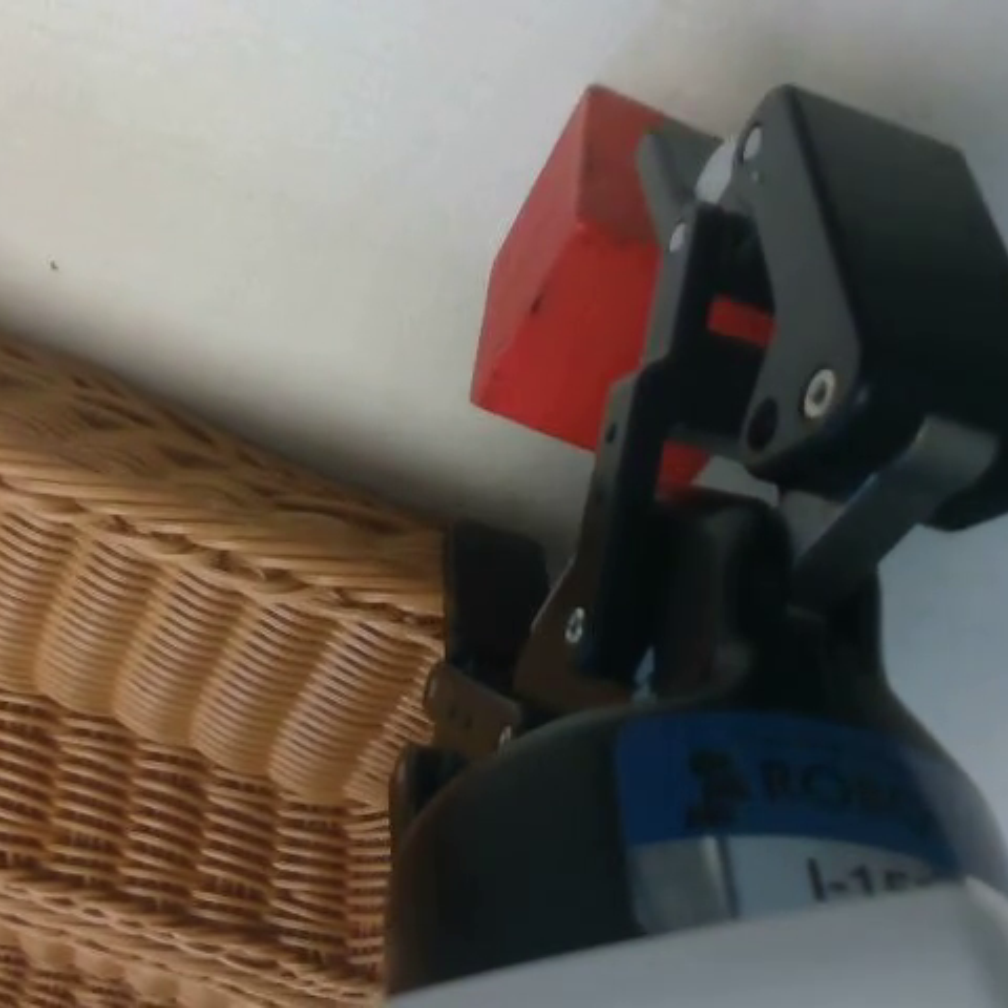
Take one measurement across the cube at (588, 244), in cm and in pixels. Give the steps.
Real size ≈ 6.6 cm
Edges: (528, 427), (636, 102)
Apparent size = √((636 − 528)² + (427 − 102)²) = 342 px
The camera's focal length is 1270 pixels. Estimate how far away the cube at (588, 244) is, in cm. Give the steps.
Depth = focal length × real size ÷ apparent size = 1270 × 6.6 ÷ 342 = 24.5 cm
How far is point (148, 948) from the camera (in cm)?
41.4
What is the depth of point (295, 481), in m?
0.325
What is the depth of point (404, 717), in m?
0.388
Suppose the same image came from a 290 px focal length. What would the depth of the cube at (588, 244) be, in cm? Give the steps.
Depth = focal length × real size ÷ apparent size = 290 × 6.6 ÷ 342 = 5.6 cm
